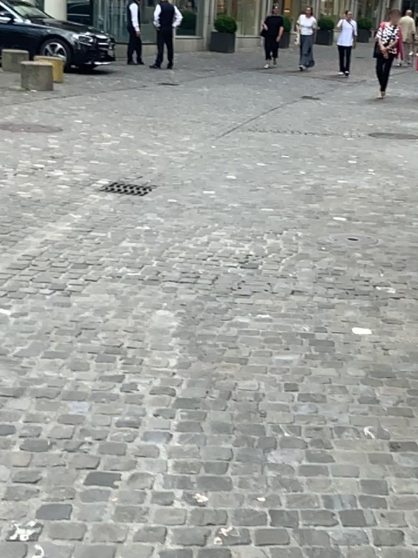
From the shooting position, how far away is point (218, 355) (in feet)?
13.0

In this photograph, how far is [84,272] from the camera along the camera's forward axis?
5049 millimetres

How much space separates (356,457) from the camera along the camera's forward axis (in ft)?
10.1

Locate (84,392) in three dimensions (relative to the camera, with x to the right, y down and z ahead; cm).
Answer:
(-44, 41, 353)

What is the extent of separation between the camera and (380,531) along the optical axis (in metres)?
2.62

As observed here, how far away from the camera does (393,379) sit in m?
3.78

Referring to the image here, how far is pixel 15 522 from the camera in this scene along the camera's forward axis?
2.62 metres

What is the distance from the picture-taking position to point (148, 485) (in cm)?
285

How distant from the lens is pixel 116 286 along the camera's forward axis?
485 cm

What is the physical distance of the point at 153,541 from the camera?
8.35ft
